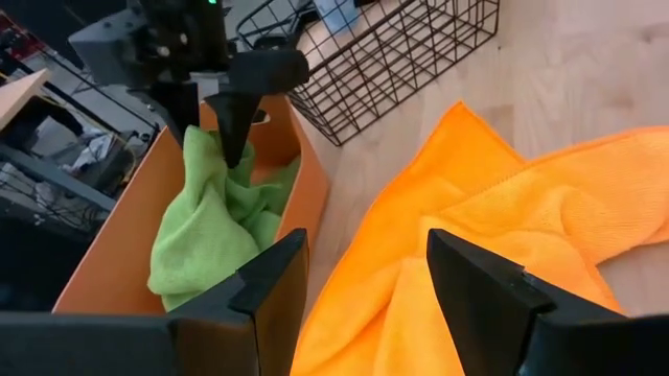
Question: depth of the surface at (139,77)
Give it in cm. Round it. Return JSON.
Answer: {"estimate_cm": 22}

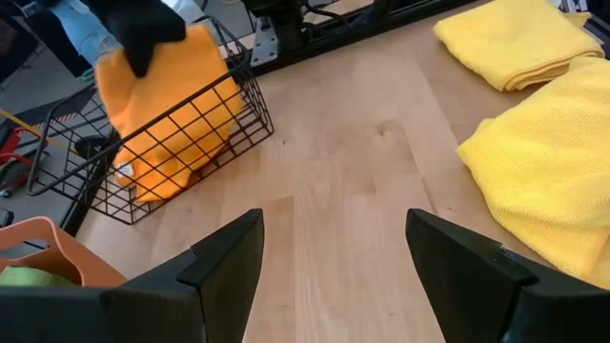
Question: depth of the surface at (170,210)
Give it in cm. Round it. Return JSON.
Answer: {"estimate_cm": 43}

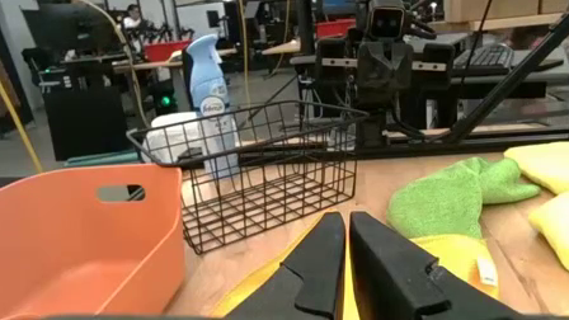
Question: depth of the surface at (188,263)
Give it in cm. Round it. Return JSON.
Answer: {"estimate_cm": 49}

